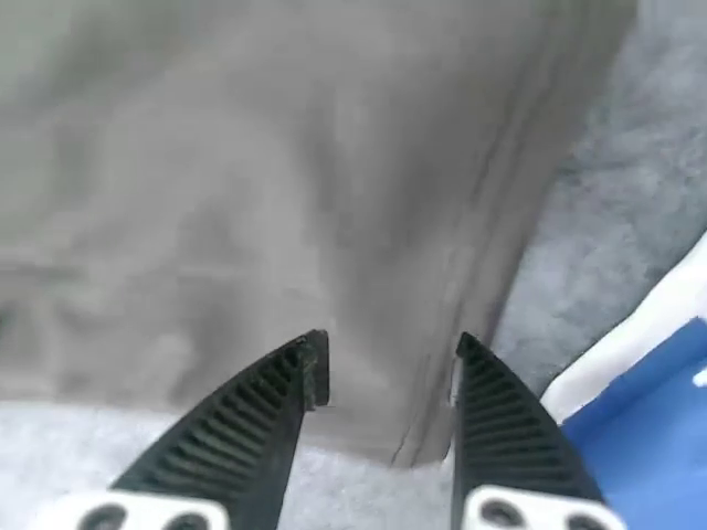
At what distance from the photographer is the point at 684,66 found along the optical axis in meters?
0.132

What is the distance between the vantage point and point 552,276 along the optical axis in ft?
0.527

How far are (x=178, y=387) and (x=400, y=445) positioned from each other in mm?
88

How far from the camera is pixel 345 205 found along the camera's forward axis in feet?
0.500

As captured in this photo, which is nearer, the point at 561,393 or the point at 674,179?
the point at 674,179

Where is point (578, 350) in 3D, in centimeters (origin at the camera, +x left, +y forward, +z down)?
(-7.4, 17.3, 2.9)

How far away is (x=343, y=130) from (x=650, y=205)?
0.094 m

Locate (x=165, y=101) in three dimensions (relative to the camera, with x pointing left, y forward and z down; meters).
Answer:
(0.056, 0.141, -0.046)

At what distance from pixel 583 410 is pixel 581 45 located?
0.103 m

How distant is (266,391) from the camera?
0.108 m

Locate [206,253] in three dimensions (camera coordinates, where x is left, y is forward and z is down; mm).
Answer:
(51, 161, -4)

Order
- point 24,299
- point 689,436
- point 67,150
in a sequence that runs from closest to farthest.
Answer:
point 689,436, point 67,150, point 24,299

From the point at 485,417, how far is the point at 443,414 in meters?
0.094

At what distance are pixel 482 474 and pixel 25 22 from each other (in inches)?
6.19

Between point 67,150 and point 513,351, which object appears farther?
point 513,351

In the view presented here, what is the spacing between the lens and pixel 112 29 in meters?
0.133

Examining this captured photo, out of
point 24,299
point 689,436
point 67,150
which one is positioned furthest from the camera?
point 24,299

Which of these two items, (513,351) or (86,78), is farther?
(513,351)

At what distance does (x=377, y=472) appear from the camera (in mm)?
202

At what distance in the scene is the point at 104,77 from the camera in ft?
0.454

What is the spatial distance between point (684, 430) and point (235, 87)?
0.149m

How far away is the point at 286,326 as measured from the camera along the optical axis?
17.2 cm

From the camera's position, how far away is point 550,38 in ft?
0.429
